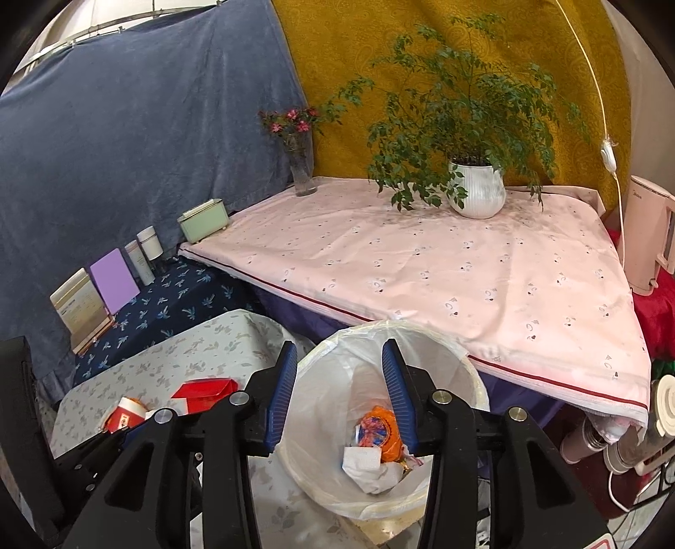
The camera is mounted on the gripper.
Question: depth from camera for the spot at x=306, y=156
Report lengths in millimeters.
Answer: 1067 millimeters

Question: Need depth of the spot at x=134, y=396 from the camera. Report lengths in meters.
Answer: 0.356 meters

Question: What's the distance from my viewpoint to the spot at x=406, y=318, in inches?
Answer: 13.9 inches

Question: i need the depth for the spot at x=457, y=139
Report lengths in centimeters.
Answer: 55.5 centimeters

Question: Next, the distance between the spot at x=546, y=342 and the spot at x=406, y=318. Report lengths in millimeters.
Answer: 203 millimeters

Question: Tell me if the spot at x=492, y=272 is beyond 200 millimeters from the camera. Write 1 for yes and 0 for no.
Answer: 1

